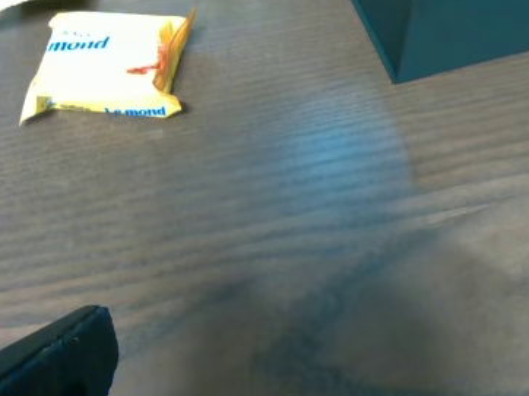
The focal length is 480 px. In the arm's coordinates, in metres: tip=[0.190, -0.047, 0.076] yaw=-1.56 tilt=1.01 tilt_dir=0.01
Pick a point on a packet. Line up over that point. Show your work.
Packet: at (107, 70)
Spot straight below the gripper: (322, 388)
Error right in the picture: about -0.100 m
Error up in the picture: about 0.127 m
Picture right, in the arm's axes = (cos(yaw), sin(yaw)) = (cos(-1.56), sin(-1.56)) = (0.011, -1.000)
Picture up, in the arm's axes = (-sin(yaw), cos(yaw)) = (1.000, 0.011)
Move = error right * picture right + error up * picture up = -0.100 * (0.011, -1.000) + 0.127 * (1.000, 0.011) = (0.126, 0.101) m
New position = tip + move = (0.190, -0.047) + (0.126, 0.101) = (0.316, 0.054) m
Length of the move = sqrt(0.126^2 + 0.101^2) = 0.161 m
Lined up to begin with (within 0.02 m)? 0.161 >= 0.02, so no
